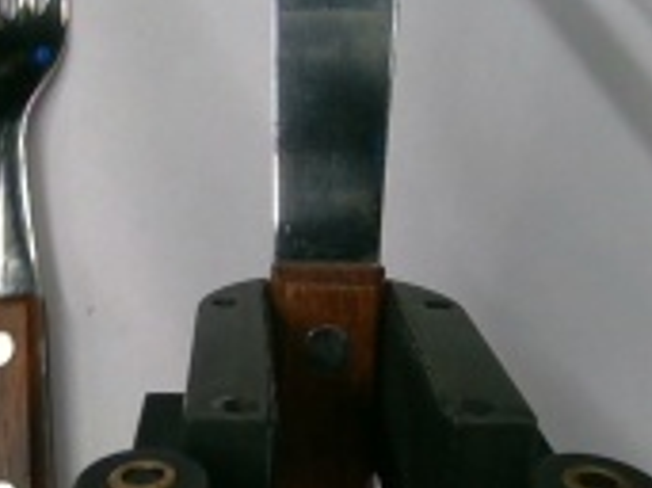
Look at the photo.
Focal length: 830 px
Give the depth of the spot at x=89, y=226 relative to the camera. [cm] 16.0 cm
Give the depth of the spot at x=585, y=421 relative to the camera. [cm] 14.4 cm
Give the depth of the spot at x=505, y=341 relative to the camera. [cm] 14.9 cm
